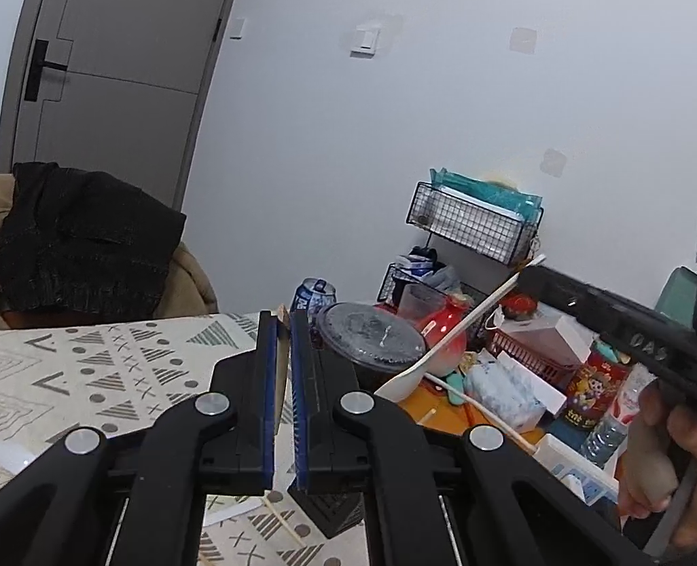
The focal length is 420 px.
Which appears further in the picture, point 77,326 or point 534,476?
point 77,326

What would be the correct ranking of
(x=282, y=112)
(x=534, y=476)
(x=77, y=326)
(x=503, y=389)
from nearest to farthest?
1. (x=534, y=476)
2. (x=77, y=326)
3. (x=503, y=389)
4. (x=282, y=112)

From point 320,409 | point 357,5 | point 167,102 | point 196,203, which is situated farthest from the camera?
point 196,203

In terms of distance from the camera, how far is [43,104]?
3.741 ft

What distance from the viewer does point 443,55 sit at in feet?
3.130

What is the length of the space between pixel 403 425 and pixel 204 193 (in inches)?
70.68

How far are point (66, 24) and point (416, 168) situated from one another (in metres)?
1.350

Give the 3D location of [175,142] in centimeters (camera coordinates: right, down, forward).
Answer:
(-76.7, -61.9, 167.5)

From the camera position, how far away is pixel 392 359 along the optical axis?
53.2cm

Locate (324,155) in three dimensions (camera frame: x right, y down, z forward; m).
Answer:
(-0.070, -0.396, 1.253)

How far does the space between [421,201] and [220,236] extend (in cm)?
103.0

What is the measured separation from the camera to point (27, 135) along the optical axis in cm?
115.3

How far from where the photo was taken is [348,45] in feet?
3.725

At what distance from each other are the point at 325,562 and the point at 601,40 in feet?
3.415

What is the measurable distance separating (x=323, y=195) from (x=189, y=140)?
2.851 feet

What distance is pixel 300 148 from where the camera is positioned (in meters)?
1.312

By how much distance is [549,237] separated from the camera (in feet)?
2.807

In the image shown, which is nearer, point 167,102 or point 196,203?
point 167,102

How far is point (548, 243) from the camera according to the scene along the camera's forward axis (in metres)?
0.859

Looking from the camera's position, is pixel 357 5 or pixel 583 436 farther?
pixel 357 5

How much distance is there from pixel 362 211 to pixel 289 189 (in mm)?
314

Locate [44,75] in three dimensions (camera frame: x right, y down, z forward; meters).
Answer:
(-1.104, -0.737, 1.089)

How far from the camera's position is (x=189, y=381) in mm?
495
